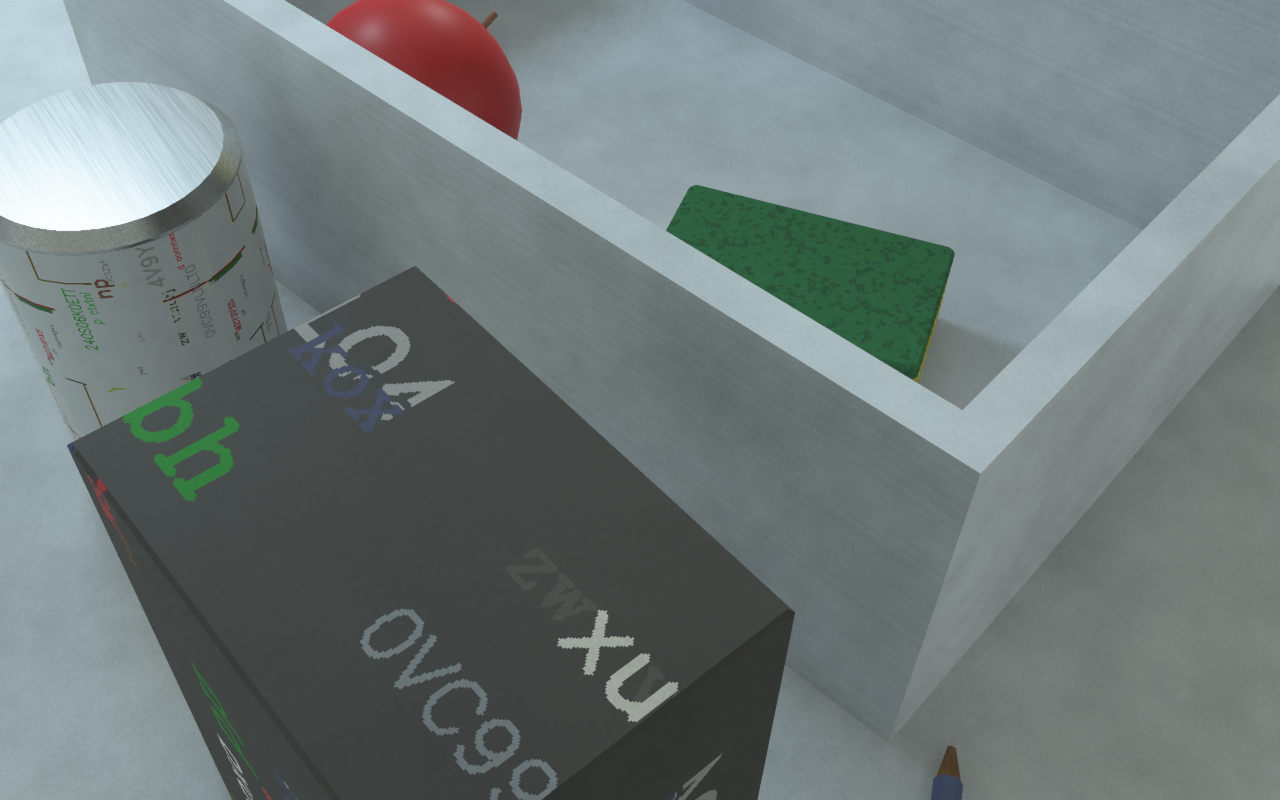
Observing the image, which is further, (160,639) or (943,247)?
(943,247)

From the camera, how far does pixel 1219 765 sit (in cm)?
36.6

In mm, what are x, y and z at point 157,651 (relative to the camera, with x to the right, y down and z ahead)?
(-140, 73, 382)

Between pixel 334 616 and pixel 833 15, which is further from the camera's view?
pixel 833 15

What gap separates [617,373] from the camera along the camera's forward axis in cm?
35.8

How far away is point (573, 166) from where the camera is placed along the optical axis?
20.98 inches

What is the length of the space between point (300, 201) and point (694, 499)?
17.3cm

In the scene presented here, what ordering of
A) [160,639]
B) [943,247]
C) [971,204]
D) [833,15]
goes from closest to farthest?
[160,639], [943,247], [971,204], [833,15]

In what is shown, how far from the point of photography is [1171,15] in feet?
1.503

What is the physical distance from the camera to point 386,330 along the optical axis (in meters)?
0.218

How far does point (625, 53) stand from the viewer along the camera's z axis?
0.588m

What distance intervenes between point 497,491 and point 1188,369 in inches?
12.26

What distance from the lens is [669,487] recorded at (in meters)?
0.373

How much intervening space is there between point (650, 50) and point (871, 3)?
4.02 inches

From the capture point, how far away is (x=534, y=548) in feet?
0.622

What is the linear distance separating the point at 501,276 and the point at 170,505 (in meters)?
0.188

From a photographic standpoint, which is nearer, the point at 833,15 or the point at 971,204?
the point at 971,204

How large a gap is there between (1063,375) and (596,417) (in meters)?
0.136

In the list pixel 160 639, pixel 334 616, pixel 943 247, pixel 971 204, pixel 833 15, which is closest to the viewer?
pixel 334 616

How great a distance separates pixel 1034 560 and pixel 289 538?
0.881 feet

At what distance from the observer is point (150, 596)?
21.4cm

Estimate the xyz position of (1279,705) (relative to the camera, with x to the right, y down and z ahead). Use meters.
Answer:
(0.184, 0.088, 0.379)

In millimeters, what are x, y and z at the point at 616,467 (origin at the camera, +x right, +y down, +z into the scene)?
(-4, 10, 200)
